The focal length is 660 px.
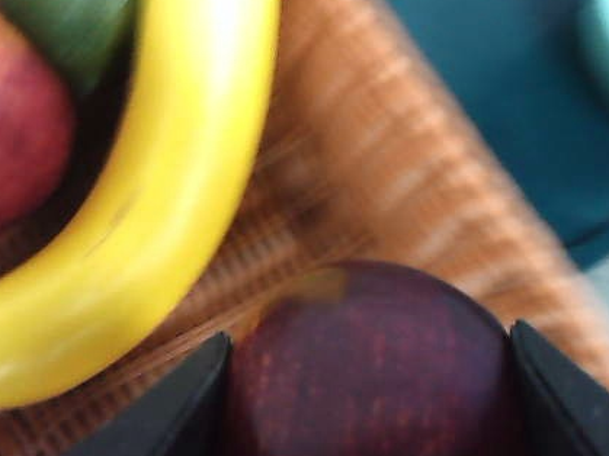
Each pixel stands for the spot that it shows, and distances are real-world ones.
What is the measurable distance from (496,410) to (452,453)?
1.1cm

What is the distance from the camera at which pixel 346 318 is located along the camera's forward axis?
99 millimetres

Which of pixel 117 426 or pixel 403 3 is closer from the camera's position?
pixel 117 426

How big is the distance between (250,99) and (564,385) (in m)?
0.144

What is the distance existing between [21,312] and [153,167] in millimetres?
54

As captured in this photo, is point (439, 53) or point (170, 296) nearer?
point (170, 296)

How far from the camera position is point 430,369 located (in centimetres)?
9.4

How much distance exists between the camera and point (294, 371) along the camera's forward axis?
0.096 metres

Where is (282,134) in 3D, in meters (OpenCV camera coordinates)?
(-0.009, -0.037, 0.260)

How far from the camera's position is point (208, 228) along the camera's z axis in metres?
0.209

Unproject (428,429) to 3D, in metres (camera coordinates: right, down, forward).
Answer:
(0.017, 0.027, 0.089)

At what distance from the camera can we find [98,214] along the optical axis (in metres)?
0.208

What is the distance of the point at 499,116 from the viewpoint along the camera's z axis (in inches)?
10.58

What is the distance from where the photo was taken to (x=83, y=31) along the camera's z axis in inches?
8.53

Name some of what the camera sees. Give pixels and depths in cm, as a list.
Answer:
- plum [368, 404]: 9.0 cm

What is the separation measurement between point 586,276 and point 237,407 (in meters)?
0.195

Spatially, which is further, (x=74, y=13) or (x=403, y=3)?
(x=403, y=3)

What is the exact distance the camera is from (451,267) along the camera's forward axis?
0.712 feet
